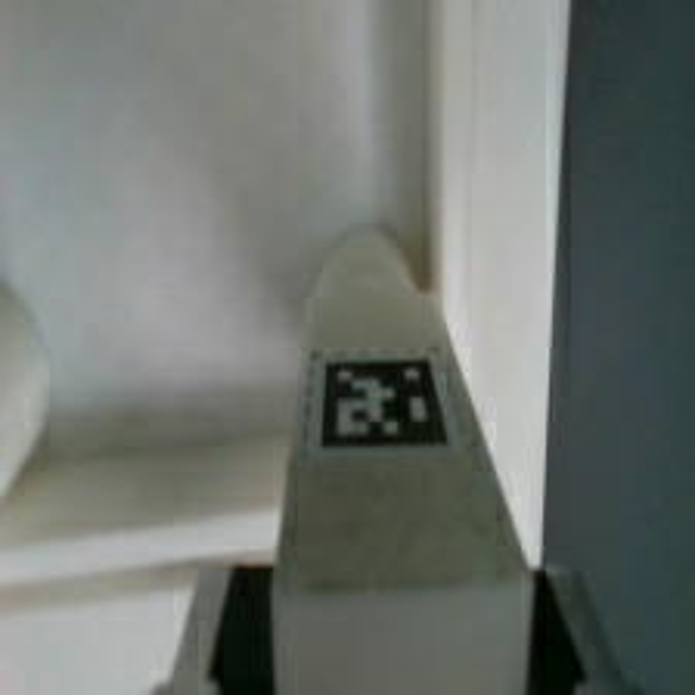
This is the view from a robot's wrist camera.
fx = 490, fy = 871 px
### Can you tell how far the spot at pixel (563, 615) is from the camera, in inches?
3.0 in

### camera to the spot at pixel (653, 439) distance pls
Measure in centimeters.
16.2 cm

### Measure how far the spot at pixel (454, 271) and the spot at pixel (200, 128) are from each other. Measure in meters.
0.074 m

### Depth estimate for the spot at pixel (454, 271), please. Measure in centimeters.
12.0 cm

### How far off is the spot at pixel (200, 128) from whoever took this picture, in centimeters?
13.7 cm

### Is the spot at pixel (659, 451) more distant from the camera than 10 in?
nope

